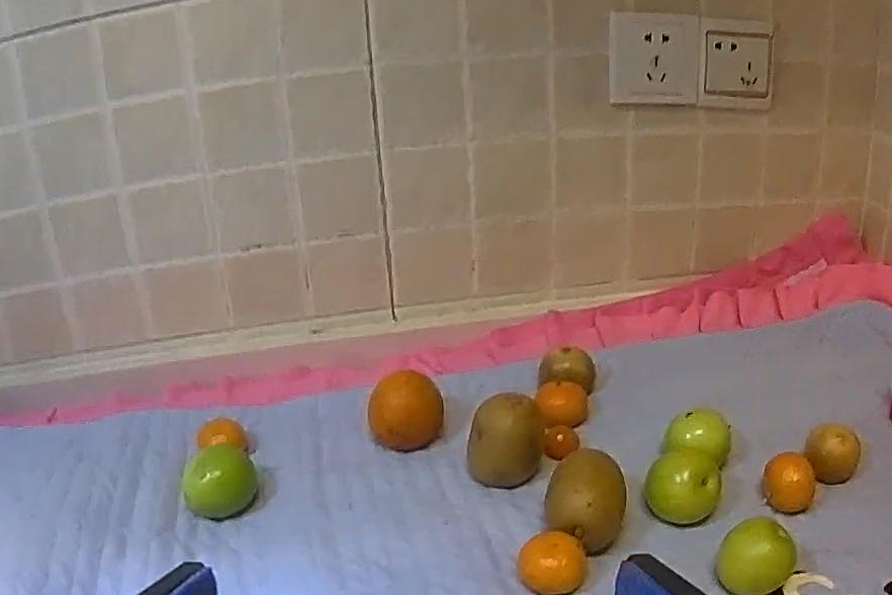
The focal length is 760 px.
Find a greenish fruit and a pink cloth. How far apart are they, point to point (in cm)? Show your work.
Greenish fruit: pixel (589, 482), depth: about 44.9 cm
Pink cloth: pixel (818, 271), depth: about 70.1 cm
Offset in the image plane: about 35.8 cm
Depth offset = 70.1 - 44.9 = 25.2 cm
Distance = sqrt(offset in the image plane^2 + depth offset^2) = sqrt(35.8^2 + 25.2^2) = 43.8 cm
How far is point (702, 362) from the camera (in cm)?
63.6
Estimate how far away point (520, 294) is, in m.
0.709
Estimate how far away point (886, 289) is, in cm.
64.1
